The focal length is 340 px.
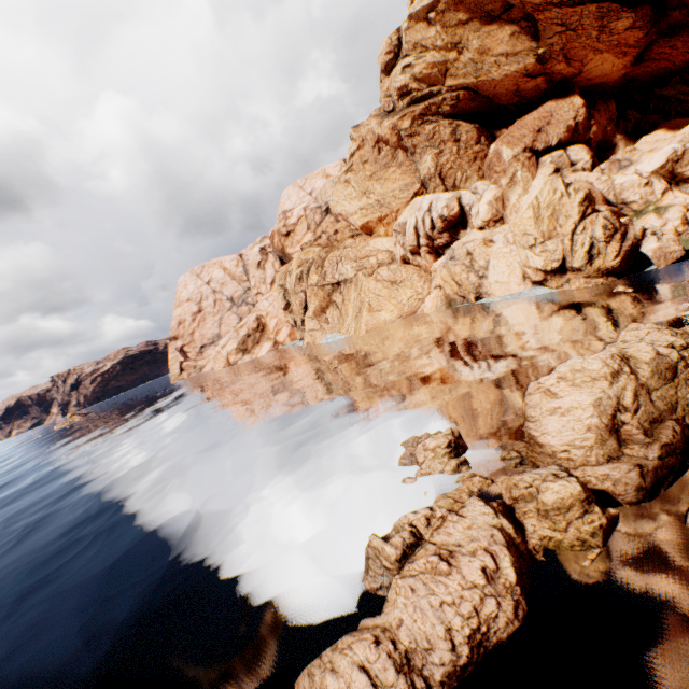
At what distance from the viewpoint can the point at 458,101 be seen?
39.9 metres

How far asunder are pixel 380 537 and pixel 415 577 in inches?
61.0

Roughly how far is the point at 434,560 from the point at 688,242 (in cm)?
3010

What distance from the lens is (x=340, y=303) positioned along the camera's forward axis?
53.7 metres

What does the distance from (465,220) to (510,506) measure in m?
41.0

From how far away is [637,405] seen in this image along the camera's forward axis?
27.1ft

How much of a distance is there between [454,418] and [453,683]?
9.37m

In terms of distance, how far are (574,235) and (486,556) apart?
2563 cm

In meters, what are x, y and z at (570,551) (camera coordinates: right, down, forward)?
(4.62, 4.24, 7.05)

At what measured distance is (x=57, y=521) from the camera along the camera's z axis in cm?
2050

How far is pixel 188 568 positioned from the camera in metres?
11.2

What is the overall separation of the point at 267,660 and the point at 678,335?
15.1 m

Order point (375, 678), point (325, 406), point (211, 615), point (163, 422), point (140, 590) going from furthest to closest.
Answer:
point (163, 422)
point (325, 406)
point (140, 590)
point (211, 615)
point (375, 678)

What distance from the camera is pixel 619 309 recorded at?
1888 cm

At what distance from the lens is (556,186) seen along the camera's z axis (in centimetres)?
2536

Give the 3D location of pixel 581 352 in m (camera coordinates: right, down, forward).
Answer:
(10.62, 0.36, 15.41)

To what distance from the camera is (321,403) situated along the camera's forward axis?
23156mm

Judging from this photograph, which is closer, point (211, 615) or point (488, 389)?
point (211, 615)

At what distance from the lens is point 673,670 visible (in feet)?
16.0

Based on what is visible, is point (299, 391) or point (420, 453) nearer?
point (420, 453)

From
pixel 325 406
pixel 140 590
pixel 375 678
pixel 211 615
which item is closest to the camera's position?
pixel 375 678

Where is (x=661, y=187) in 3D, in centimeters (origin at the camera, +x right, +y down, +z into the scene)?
(2482, -1226, 2697)

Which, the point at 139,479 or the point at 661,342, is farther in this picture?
the point at 139,479
